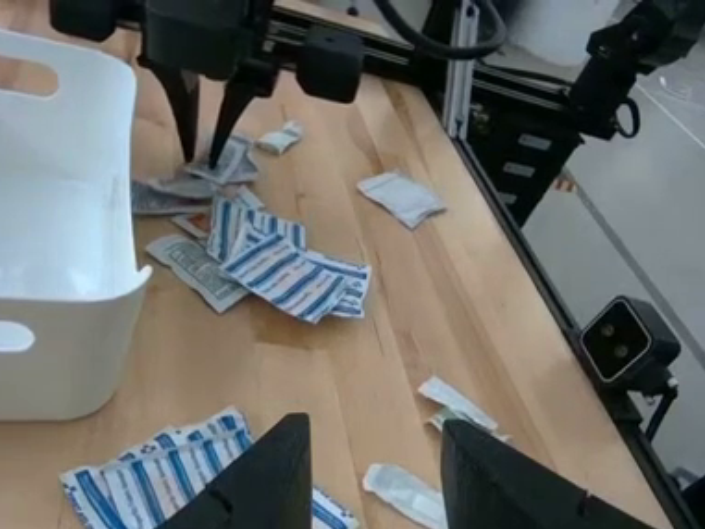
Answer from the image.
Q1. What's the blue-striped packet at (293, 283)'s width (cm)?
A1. About 6.1 centimeters.

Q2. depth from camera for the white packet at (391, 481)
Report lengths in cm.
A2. Roughly 29.0 centimeters.

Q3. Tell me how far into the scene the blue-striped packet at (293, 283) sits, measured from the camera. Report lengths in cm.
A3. Looks like 35.4 centimeters.

